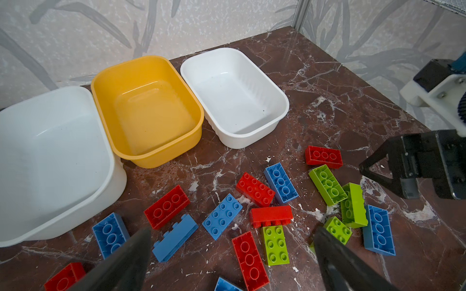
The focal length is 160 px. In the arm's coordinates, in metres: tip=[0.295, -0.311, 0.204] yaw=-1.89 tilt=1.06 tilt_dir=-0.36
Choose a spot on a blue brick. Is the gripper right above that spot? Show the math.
Blue brick: at (216, 223)
Going straight down, the gripper lands at: (223, 254)
Offset right in the image ≈ -0.011 m
Offset up in the image ≈ 0.037 m
Image right, in the arm's axes = (cos(yaw), sin(yaw)) = (cos(-1.89), sin(-1.89)) = (-0.314, -0.949)
Image up, in the arm's axes = (-sin(yaw), cos(yaw)) = (0.949, -0.314)
Move = offset right × image right + offset up × image up = -0.011 × (-0.314, -0.949) + 0.037 × (0.949, -0.314) = (0.039, -0.001) m
New position = tip + move = (0.295, -0.311) + (0.039, -0.001) = (0.334, -0.312) m
Length of the move = √(0.039² + (-0.001)²) = 0.039 m
Lined up (within 0.02 m)? 0.039 ≥ 0.02, so no
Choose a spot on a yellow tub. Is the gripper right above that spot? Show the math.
Yellow tub: at (151, 111)
Going straight down, the gripper lands at: (223, 254)
Offset right in the image ≈ -0.171 m
Offset up in the image ≈ 0.265 m
Image right, in the arm's axes = (cos(yaw), sin(yaw)) = (cos(-1.89), sin(-1.89)) = (-0.314, -0.949)
Image up, in the arm's axes = (-sin(yaw), cos(yaw)) = (0.949, -0.314)
Move = offset right × image right + offset up × image up = -0.171 × (-0.314, -0.949) + 0.265 × (0.949, -0.314) = (0.305, 0.079) m
New position = tip + move = (0.295, -0.311) + (0.305, 0.079) = (0.600, -0.232) m
Length of the move = √(0.305² + 0.079²) = 0.315 m
Lined up (within 0.02 m)? 0.315 ≥ 0.02, so no
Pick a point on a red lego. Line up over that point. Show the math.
Red lego: at (170, 204)
Going straight down, the gripper lands at: (223, 254)
Offset right in the image ≈ -0.086 m
Offset up in the image ≈ 0.064 m
Image right, in the arm's axes = (cos(yaw), sin(yaw)) = (cos(-1.89), sin(-1.89)) = (-0.314, -0.949)
Image up, in the arm's axes = (-sin(yaw), cos(yaw)) = (0.949, -0.314)
Move = offset right × image right + offset up × image up = -0.086 × (-0.314, -0.949) + 0.064 × (0.949, -0.314) = (0.088, 0.062) m
New position = tip + move = (0.295, -0.311) + (0.088, 0.062) = (0.383, -0.249) m
Length of the move = √(0.088² + 0.062²) = 0.108 m
Lined up already (within 0.02 m)? 0.108 ≥ 0.02, so no
